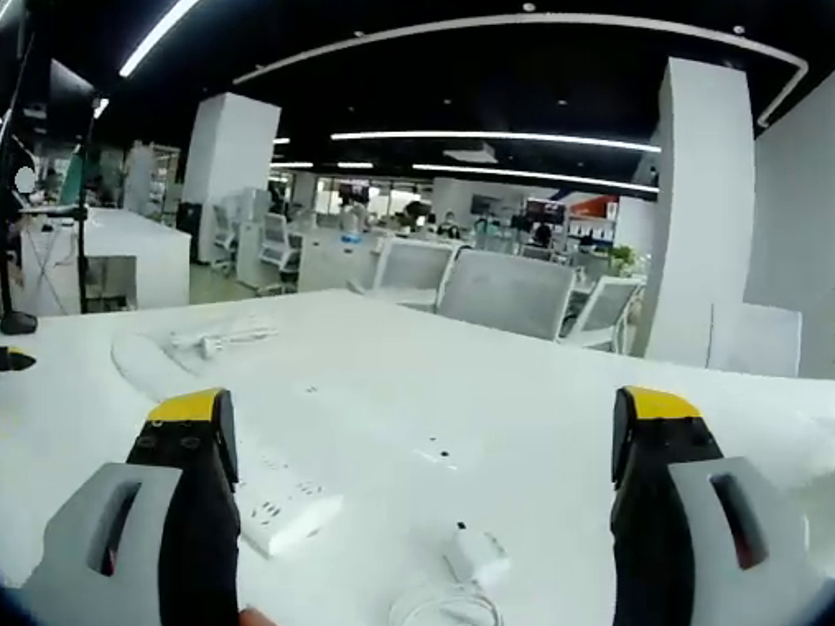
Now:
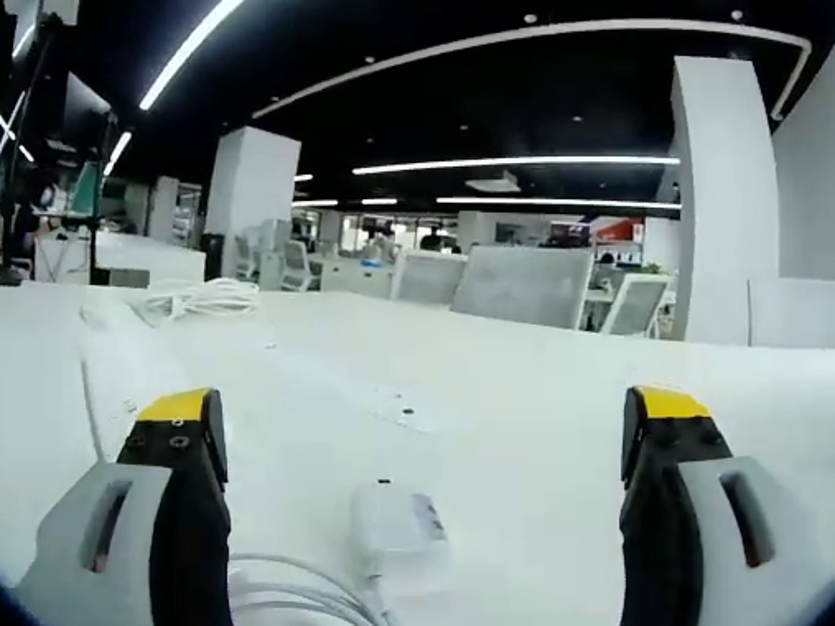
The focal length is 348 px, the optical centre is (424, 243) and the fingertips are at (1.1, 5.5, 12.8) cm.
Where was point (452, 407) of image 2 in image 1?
[473, 439]
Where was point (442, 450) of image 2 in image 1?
[474, 485]
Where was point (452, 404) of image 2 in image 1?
[472, 435]
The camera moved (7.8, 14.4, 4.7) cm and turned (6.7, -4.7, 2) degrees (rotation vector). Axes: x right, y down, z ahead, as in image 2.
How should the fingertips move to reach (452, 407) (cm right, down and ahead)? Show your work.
Same point in image 1: (473, 439)
Lens distortion: too large to triangulate
Depth ≈ 31.2 cm
Right of the camera ≈ 2.6 cm
Down from the camera ≈ 16.0 cm
Offset = (right, down, depth) − fingertips = (2.6, 16.0, 31.2) − (1.1, 5.5, 12.8) = (1.5, 10.5, 18.4) cm
Between the fingers? no
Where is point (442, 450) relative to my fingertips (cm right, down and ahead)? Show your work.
Same point in image 1: (474, 485)
Lens distortion: too large to triangulate
Depth ≈ 22.7 cm
Right of the camera ≈ 1.3 cm
Down from the camera ≈ 15.5 cm
Offset = (right, down, depth) − fingertips = (1.3, 15.5, 22.7) − (1.1, 5.5, 12.8) = (0.2, 10.0, 9.9) cm
Between the fingers? no
